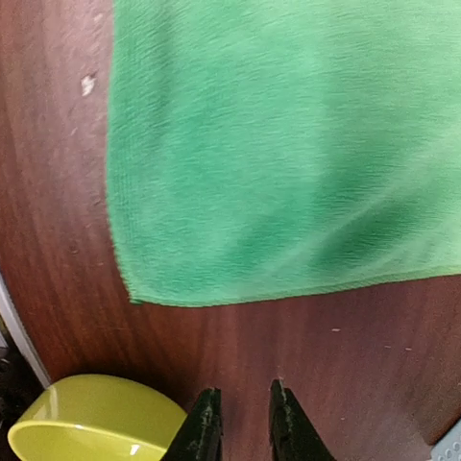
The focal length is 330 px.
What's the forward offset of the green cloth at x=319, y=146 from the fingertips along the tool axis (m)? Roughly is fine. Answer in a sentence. Depth-wise, along the approach, the green cloth at x=319, y=146 lies in front of the fingers by 0.06 m.
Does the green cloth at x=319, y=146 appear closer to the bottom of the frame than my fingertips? No.
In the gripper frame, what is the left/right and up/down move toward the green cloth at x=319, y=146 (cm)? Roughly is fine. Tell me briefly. Move the gripper 3 cm right and 7 cm up.
